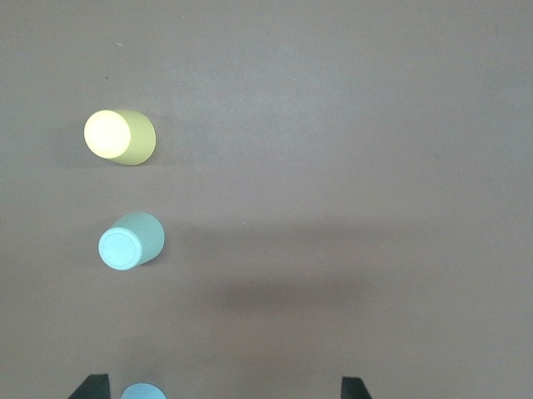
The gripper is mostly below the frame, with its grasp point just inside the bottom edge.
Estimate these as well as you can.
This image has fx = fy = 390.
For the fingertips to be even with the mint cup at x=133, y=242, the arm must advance 13in.
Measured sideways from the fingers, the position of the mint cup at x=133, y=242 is 6in left.
